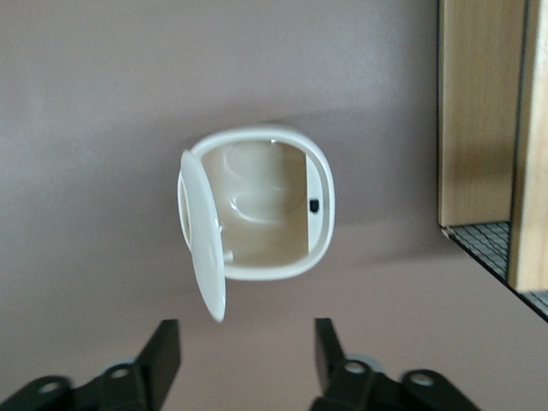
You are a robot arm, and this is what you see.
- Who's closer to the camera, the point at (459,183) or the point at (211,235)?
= point at (211,235)
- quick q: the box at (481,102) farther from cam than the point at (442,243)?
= No
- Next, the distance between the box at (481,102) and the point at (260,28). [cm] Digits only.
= 25.0
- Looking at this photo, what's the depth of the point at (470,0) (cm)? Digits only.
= 34.6
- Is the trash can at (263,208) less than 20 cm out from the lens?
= No
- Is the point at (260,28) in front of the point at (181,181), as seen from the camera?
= No
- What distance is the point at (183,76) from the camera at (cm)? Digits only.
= 39.6
